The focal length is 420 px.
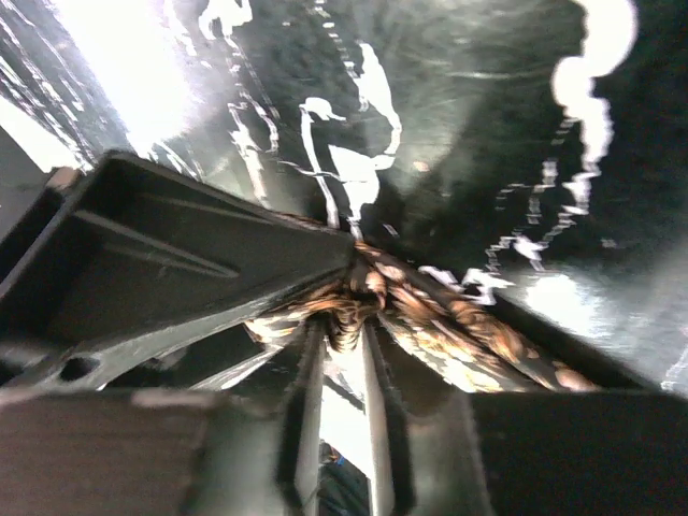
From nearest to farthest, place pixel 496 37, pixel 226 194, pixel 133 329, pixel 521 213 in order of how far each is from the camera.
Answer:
pixel 496 37 → pixel 521 213 → pixel 133 329 → pixel 226 194

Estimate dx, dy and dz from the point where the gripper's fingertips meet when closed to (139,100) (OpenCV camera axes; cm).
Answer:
(-8.2, -8.5, 1.9)

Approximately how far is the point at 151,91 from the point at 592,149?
15.0cm

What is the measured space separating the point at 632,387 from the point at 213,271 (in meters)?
0.109

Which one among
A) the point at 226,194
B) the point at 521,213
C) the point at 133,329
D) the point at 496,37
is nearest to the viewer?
the point at 496,37

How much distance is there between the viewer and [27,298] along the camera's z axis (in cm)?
10.4

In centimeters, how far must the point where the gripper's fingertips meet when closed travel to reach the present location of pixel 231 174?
7.0

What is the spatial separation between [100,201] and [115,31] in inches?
2.42

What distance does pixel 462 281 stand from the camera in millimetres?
112

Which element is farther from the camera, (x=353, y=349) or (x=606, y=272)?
(x=353, y=349)

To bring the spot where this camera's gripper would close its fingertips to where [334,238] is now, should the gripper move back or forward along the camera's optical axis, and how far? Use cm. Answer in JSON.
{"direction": "back", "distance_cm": 2.3}

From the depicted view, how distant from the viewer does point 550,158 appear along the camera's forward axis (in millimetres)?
69

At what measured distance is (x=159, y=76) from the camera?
0.461ft

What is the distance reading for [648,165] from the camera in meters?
0.060

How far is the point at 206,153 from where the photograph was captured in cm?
16.2

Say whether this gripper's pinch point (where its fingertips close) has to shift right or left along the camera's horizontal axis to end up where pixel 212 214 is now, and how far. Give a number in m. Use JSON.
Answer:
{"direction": "left", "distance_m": 0.039}

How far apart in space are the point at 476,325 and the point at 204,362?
9.9 centimetres

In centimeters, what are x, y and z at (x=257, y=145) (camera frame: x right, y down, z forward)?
(-2.8, -3.7, 13.2)

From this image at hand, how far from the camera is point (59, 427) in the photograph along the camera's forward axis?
33 millimetres

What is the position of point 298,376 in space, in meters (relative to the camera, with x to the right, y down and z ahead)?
(-0.010, 0.024, 0.088)

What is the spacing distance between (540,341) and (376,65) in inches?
3.12

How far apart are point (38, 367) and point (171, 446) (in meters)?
0.081

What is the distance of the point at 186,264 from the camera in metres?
0.117

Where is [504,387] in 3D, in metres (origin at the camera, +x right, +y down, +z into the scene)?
(0.046, 0.037, 0.125)

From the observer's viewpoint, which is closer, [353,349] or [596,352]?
[596,352]

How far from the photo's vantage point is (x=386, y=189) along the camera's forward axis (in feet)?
0.345

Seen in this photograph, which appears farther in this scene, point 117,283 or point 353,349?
point 353,349
